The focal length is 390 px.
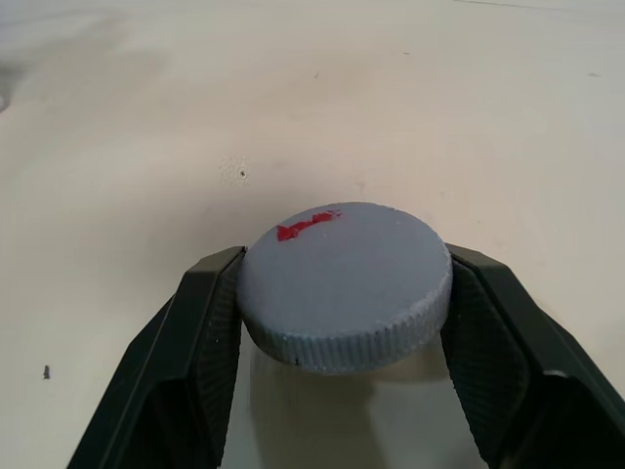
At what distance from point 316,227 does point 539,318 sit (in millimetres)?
50

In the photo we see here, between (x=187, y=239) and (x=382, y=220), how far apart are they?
2.84 inches

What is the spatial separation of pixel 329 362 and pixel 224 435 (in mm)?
24

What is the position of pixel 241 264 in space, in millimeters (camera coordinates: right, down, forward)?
(-16, 8, 92)

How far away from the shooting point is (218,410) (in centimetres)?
6.8

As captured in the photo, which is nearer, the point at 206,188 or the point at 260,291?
the point at 260,291

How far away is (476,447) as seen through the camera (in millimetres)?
78

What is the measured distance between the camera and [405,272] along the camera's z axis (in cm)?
7.8

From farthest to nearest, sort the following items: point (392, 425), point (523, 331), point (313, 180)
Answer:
point (313, 180) → point (392, 425) → point (523, 331)

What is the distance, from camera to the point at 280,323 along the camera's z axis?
0.237 feet

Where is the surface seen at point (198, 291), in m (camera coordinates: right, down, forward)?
(-0.021, 0.011, 0.073)

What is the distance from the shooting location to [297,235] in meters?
0.09

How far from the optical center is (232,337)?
81 millimetres

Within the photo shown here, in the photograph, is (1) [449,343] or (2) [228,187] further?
(2) [228,187]

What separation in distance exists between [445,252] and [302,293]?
0.03 meters

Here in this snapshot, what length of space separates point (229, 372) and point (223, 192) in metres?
0.09

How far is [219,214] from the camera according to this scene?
141mm

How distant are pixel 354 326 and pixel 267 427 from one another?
1.46 inches

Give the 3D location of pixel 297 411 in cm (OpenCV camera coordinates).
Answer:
(-0.3, 4.1, 8.8)

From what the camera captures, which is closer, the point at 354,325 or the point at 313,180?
the point at 354,325

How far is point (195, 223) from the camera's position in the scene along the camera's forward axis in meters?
0.14

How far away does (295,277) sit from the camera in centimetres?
8.2

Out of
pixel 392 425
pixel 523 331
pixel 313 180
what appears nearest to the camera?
pixel 523 331
